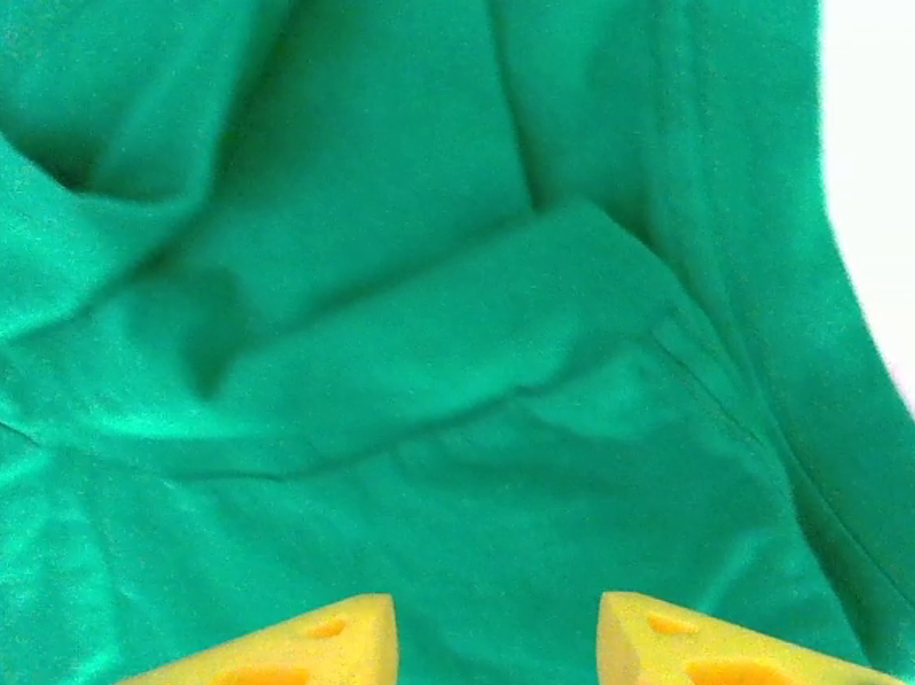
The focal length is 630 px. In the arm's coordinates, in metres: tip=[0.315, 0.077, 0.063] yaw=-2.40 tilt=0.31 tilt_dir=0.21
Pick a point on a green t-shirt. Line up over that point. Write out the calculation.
Green t-shirt: at (451, 306)
Where the gripper would land: (549, 489)
Offset right in the image ≈ -0.020 m
Offset up in the image ≈ 0.039 m
Image right, in the arm's axes = (cos(yaw), sin(yaw)) = (cos(-2.40), sin(-2.40)) = (-0.737, -0.675)
Image up, in the arm's axes = (-sin(yaw), cos(yaw)) = (0.675, -0.737)
Move = offset right × image right + offset up × image up = -0.020 × (-0.737, -0.675) + 0.039 × (0.675, -0.737) = (0.041, -0.015) m
Target = tip + move = (0.315, 0.077) + (0.041, -0.015) = (0.356, 0.062) m
Distance to move = √(0.041² + (-0.015)²) = 0.044 m
Already lined up (within 0.02 m)? 0.044 ≥ 0.02, so no
